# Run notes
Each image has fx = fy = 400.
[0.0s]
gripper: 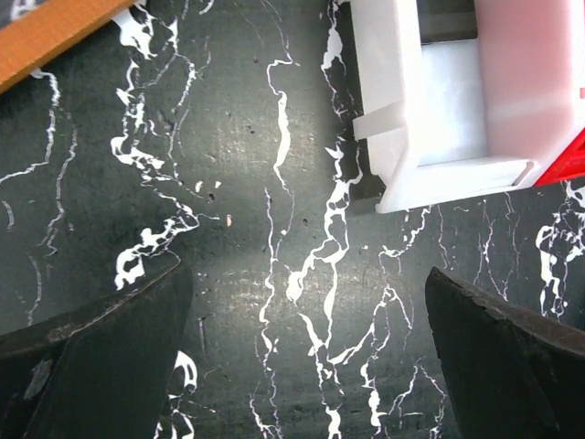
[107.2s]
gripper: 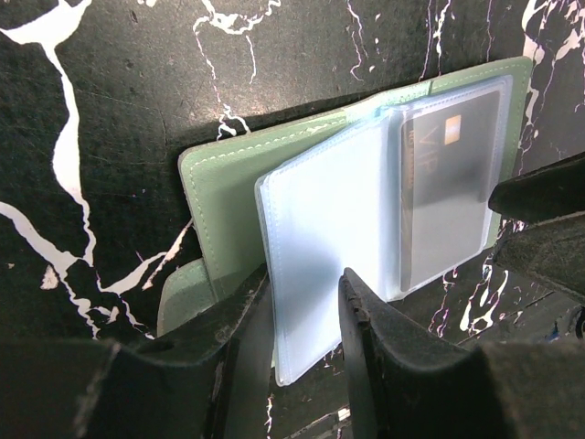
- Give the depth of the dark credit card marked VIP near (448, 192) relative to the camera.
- 17.3 cm
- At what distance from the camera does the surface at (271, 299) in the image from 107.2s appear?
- 13.4 cm
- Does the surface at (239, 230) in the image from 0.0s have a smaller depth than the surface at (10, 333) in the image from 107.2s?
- no
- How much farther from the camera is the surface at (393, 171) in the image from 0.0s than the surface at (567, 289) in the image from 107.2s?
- 9.5 cm
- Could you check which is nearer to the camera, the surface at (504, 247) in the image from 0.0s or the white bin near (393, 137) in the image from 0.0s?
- the white bin near (393, 137) in the image from 0.0s
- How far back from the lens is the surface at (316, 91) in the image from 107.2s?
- 13.5 cm
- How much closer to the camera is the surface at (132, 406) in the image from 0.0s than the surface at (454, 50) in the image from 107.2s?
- 5.3 cm
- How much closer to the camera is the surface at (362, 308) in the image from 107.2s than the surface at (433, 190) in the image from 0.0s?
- 14.5 cm
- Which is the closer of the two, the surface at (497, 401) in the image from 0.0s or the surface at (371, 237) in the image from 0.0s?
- the surface at (497, 401) in the image from 0.0s
